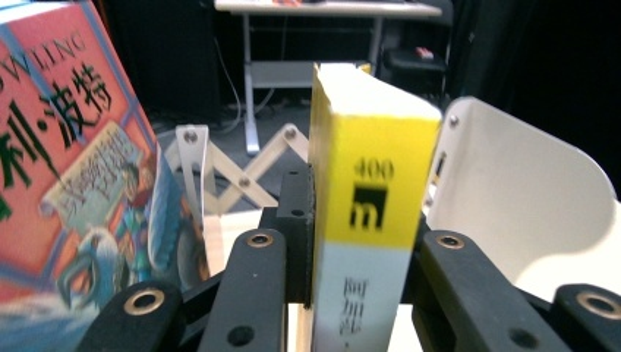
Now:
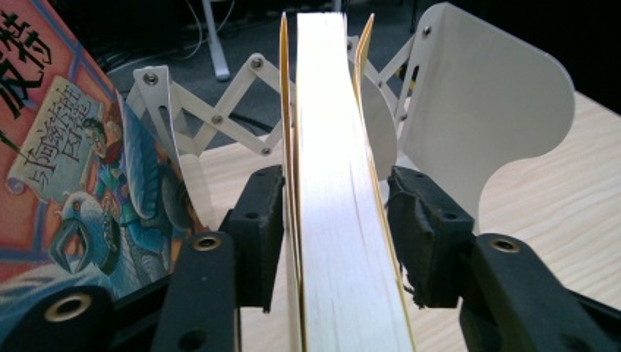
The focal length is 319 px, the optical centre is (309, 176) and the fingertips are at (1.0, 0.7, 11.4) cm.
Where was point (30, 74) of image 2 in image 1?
[89, 115]
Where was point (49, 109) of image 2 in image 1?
[96, 147]
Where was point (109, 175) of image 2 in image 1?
[132, 218]
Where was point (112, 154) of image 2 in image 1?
[140, 199]
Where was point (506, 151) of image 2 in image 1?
[539, 247]
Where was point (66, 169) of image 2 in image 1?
[96, 204]
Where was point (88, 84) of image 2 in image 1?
[135, 133]
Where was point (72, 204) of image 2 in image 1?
[91, 239]
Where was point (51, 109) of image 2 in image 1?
[98, 147]
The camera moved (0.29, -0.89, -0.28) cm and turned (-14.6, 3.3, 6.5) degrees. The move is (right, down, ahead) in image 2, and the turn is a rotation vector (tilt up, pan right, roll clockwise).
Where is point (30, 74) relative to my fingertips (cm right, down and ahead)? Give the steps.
Same point in image 1: (89, 115)
Lens distortion: small
Corrected for the turn = (89, 115) rotated by (14.6, -3.3, -6.5) degrees = (31, 50)
Parallax in y = 50 − 74 = -24 px
Pixels from centre = 50 − 176 = -126 px
Depth = (focal length × move down − pixels from centre × move ahead) / parallax = (319 × (-0.89) − (-126) × (-0.28)) / (-24) = (-283.91 − 35.28) / (-24) = -319.19 / (-24) = 13.3 cm
Right of the camera ≈ -11.8 cm
Down from the camera ≈ -4.3 cm
From the fingertips = (right, down, depth) − fingertips = (-11.8, -4.3, 13.3) − (1.0, 0.7, 11.4) = (-12.8, -5.0, 1.9) cm
Between the fingers? no
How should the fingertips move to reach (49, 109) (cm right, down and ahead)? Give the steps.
Same point in image 1: (96, 147)
Lens distortion: small
Corrected for the turn = (96, 147) rotated by (14.6, -3.3, -6.5) degrees = (50, 87)
Parallax in y = 87 − 109 = -22 px
Pixels from centre = 87 − 176 = -89 px
Depth = (focal length × move down − pixels from centre × move ahead) / parallax = (319 × (-0.89) − (-89) × (-0.28)) / (-22) = (-283.91 − 24.92) / (-22) = -308.83 / (-22) = 14.0 cm
Right of the camera ≈ -11.6 cm
Down from the camera ≈ -3.0 cm
From the fingertips = (right, down, depth) − fingertips = (-11.6, -3.0, 14.0) − (1.0, 0.7, 11.4) = (-12.6, -3.7, 2.6) cm
Between the fingers? no
